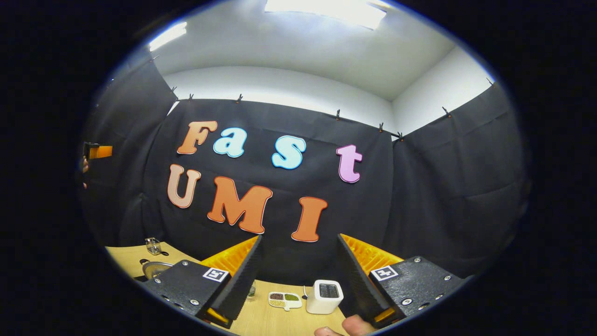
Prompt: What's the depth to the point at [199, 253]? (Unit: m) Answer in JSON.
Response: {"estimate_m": 0.689}

